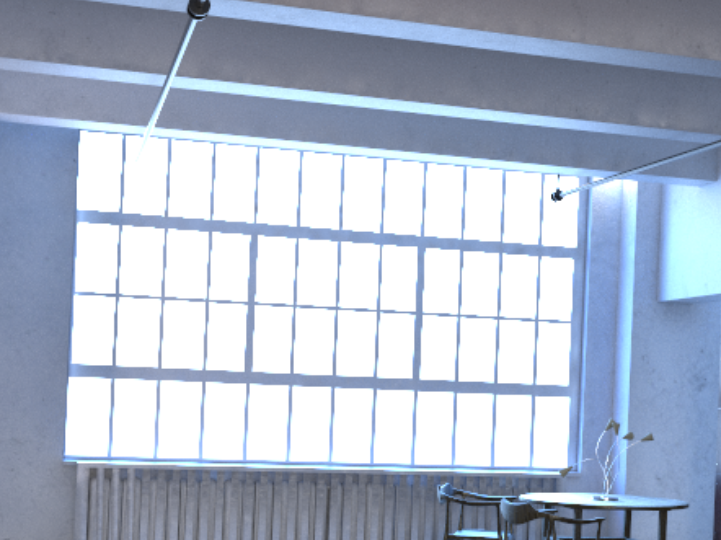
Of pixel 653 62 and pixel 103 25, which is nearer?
pixel 653 62

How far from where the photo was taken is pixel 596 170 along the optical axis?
12000mm

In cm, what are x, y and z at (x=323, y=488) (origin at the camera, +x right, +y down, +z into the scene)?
(-32, 192, 1270)

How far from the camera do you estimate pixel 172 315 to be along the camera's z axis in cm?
1291

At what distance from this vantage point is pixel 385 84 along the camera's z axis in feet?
31.6

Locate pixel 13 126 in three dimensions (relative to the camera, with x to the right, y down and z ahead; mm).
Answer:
(-2861, -1179, 12658)

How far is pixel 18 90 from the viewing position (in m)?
11.1

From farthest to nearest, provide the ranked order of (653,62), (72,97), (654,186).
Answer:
(654,186)
(72,97)
(653,62)

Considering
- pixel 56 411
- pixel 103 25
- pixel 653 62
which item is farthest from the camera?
pixel 56 411

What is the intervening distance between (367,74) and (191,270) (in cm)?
390

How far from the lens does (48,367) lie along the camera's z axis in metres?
12.6

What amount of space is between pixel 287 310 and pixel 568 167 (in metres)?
2.91

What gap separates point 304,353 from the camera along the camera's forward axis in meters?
13.1

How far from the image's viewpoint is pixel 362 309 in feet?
43.4

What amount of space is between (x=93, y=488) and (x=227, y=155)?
312 centimetres

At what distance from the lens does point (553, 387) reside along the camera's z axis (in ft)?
44.4

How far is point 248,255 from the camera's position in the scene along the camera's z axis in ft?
42.9

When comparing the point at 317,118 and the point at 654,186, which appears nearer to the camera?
the point at 317,118

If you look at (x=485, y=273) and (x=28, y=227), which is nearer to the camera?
(x=28, y=227)

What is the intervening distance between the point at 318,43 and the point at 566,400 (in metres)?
5.31

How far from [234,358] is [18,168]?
7.82 ft

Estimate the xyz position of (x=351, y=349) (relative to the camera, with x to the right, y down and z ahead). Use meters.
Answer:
(-0.08, 0.73, 13.20)

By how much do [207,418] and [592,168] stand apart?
4016 millimetres
